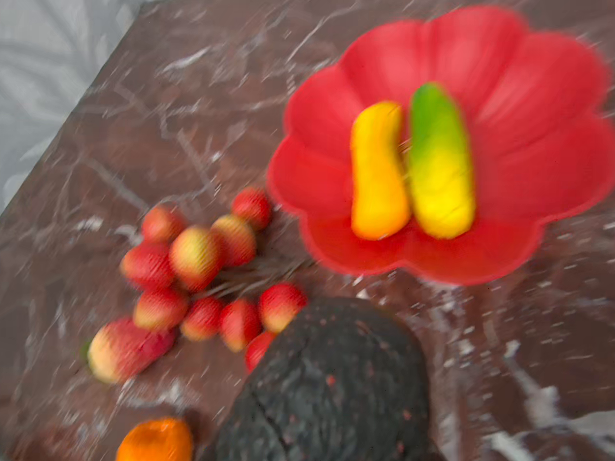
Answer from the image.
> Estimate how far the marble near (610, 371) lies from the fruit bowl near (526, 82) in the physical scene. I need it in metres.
About 0.209 m
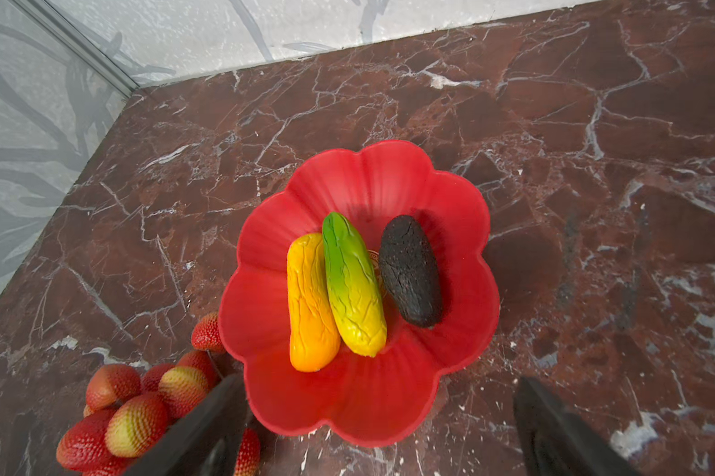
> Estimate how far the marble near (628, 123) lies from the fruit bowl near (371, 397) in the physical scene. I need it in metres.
About 0.340 m
